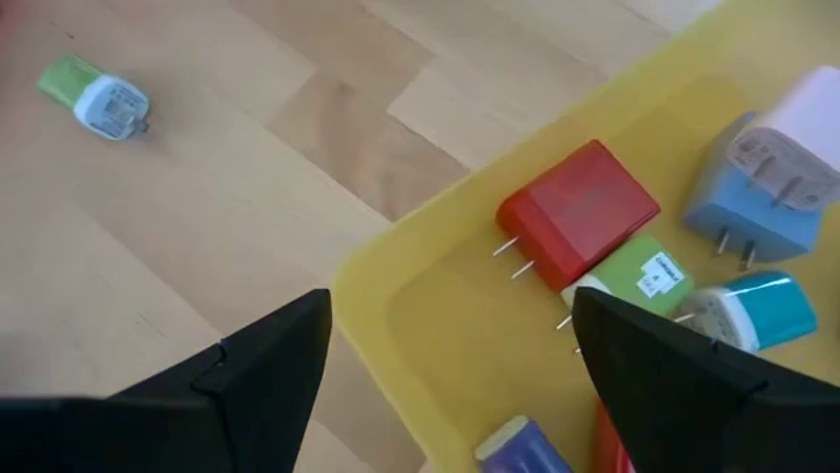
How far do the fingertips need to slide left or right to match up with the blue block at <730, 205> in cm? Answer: right 12.2 cm
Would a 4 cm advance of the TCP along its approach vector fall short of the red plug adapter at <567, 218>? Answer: yes
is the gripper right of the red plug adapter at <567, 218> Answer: no
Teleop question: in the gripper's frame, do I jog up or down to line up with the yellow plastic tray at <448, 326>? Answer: down
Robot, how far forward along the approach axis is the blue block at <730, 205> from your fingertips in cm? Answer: 7.8 cm
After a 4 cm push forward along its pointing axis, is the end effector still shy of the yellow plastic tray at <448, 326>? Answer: yes
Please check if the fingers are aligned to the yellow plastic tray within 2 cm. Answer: no
